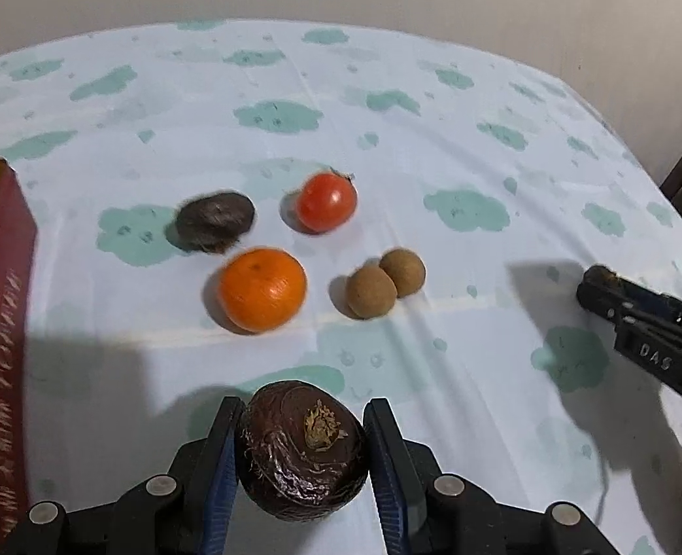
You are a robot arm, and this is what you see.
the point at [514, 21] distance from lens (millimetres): 900
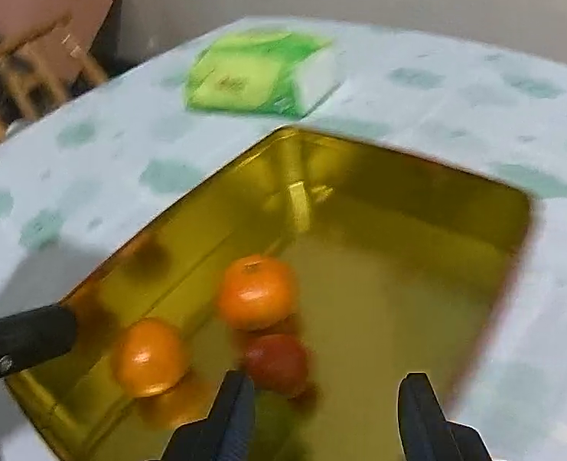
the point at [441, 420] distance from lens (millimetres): 89
